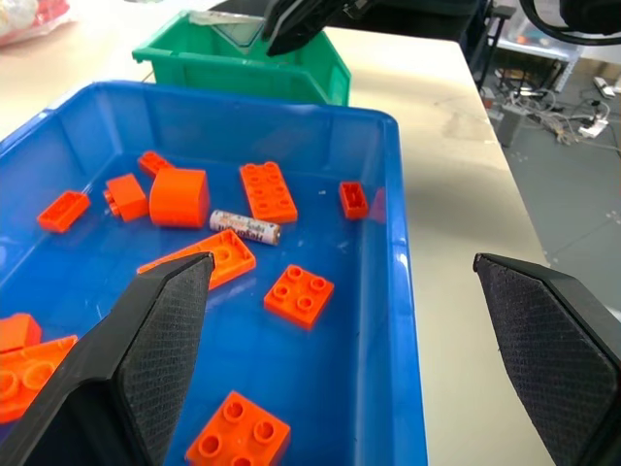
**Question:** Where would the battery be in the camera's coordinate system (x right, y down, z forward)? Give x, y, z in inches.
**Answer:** (-1.5, -0.2, 9.5)

